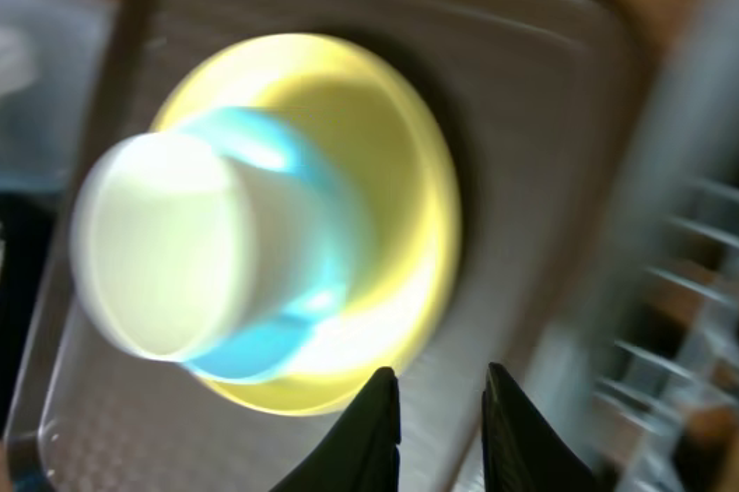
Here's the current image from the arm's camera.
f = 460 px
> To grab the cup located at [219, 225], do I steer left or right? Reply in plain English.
Relative to the gripper, the cup located at [219, 225] is on the left.
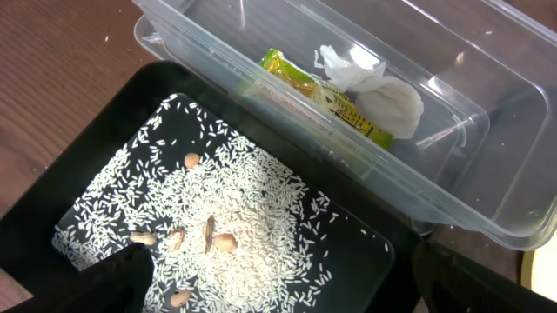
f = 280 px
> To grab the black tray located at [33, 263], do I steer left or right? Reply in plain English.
Relative to the gripper, the black tray located at [33, 263] is on the left.
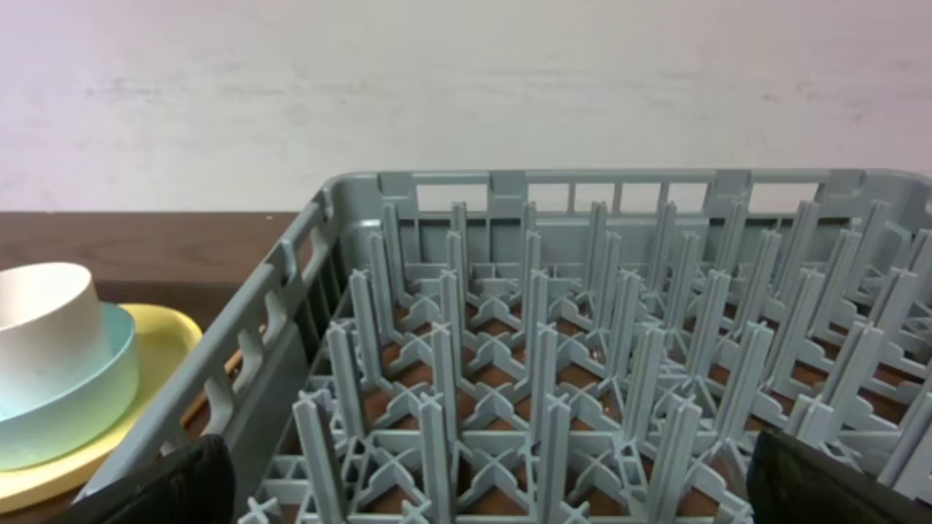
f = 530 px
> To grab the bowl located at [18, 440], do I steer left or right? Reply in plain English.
Relative to the gripper, the bowl located at [18, 440] is on the left.
